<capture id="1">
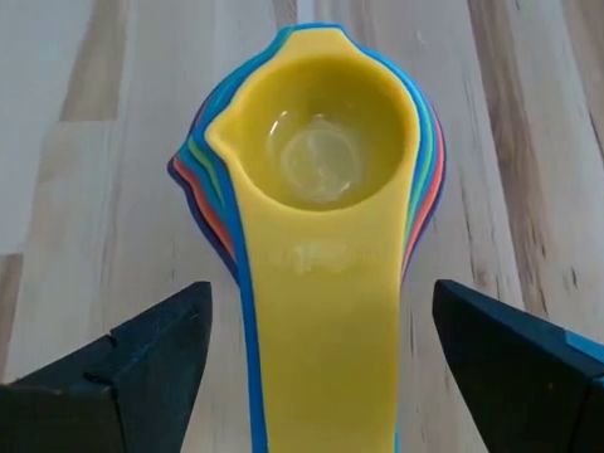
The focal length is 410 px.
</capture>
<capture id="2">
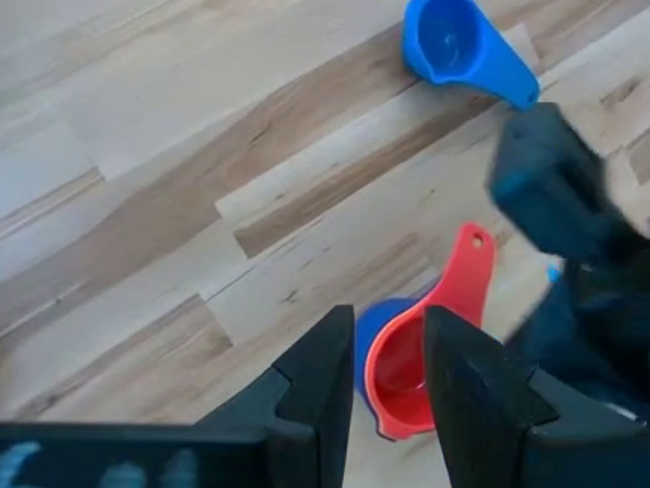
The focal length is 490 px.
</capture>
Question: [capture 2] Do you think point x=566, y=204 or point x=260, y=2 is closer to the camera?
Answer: point x=566, y=204

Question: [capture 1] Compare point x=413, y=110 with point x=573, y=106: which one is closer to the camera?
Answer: point x=413, y=110

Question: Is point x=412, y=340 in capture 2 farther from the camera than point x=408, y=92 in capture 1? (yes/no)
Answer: yes

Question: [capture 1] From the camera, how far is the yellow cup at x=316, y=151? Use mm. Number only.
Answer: 123

